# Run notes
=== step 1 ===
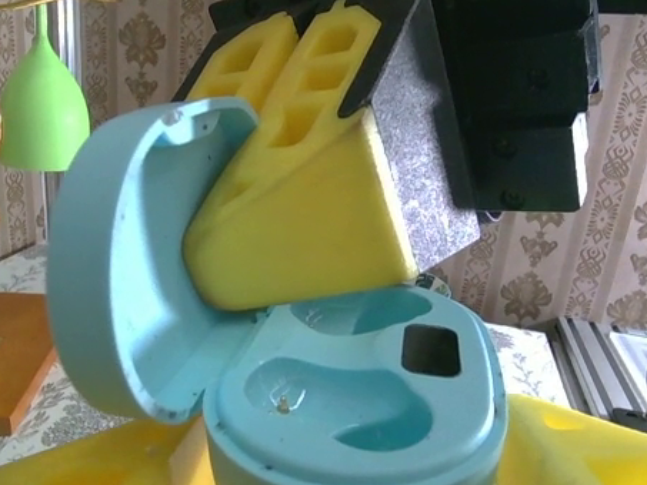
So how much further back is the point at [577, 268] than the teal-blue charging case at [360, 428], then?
64.5 cm more distance.
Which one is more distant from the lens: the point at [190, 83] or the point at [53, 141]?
The point at [53, 141] lies farther out.
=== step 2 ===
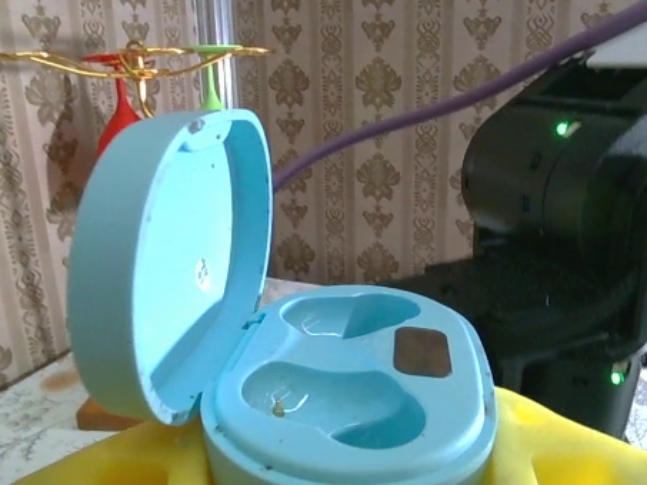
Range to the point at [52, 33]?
Approximately 61.7 cm.
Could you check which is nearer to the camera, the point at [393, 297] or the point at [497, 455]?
I'd say the point at [497, 455].
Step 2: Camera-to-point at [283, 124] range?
It's 85.4 cm away.
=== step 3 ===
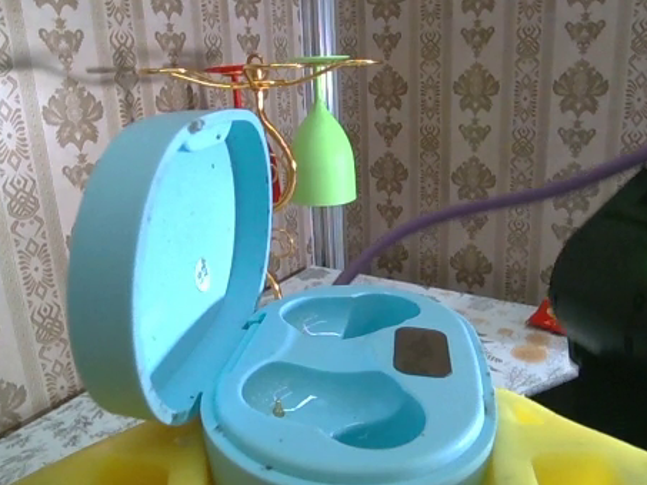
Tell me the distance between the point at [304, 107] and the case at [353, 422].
87.1 cm or so.
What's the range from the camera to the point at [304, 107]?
Roughly 91.0 cm.
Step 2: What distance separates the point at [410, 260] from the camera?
That's 82.8 cm.
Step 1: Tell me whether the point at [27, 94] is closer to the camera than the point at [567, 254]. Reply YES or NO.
YES
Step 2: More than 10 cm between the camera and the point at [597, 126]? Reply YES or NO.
YES
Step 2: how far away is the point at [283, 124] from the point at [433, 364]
~80.2 cm
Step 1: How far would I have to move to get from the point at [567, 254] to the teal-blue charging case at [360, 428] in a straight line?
Estimated: 71.5 cm.
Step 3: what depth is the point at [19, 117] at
Estimated at 53.8 cm.
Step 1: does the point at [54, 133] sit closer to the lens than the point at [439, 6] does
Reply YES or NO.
NO
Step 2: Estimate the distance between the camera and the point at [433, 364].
Approximately 8.1 cm.
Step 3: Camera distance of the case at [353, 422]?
The camera is 7.5 cm from the case at [353, 422].
